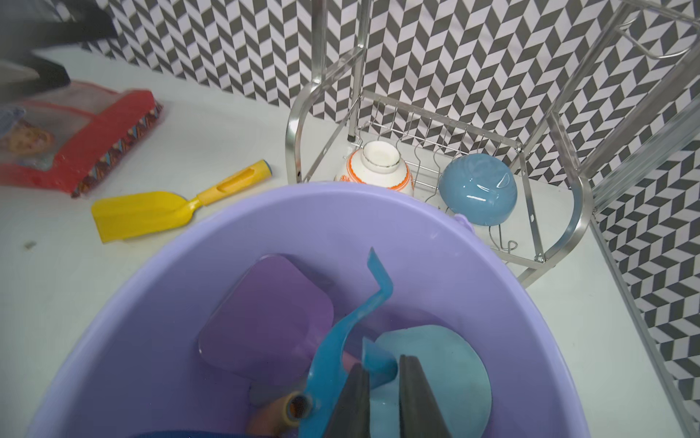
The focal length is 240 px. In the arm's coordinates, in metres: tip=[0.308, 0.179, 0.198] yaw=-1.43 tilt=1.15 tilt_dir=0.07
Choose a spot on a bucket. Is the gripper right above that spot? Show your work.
Bucket: at (135, 382)
Spot straight below the gripper: (339, 412)
Gap right in the picture ≈ -0.094 m
Gap up in the picture ≈ -0.004 m
Picture right, in the arm's axes = (cos(yaw), sin(yaw)) = (cos(-1.43), sin(-1.43)) = (0.140, -0.990)
Picture up, in the arm's axes = (-sin(yaw), cos(yaw)) = (0.990, 0.140)
Move = gap right × picture right + gap up × picture up = -0.094 × (0.140, -0.990) + (-0.004) × (0.990, 0.140) = (-0.017, 0.092) m
Target = tip + move = (0.308, 0.179) + (-0.017, 0.092) = (0.291, 0.271) m
Length of the move = √((-0.017)² + 0.092²) = 0.094 m
Lined up (within 0.02 m)? 0.094 ≥ 0.02, so no
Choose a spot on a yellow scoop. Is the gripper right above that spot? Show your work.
Yellow scoop: at (127, 216)
Spot straight below the gripper: (339, 412)
Gap right in the picture ≈ -0.277 m
Gap up in the picture ≈ 0.177 m
Picture right, in the arm's axes = (cos(yaw), sin(yaw)) = (cos(-1.43), sin(-1.43)) = (0.140, -0.990)
Picture up, in the arm's axes = (-sin(yaw), cos(yaw)) = (0.990, 0.140)
Move = gap right × picture right + gap up × picture up = -0.277 × (0.140, -0.990) + 0.177 × (0.990, 0.140) = (0.136, 0.299) m
Target = tip + move = (0.308, 0.179) + (0.136, 0.299) = (0.444, 0.478) m
Length of the move = √(0.136² + 0.299²) = 0.328 m
Lined up (within 0.02 m)? 0.328 ≥ 0.02, so no
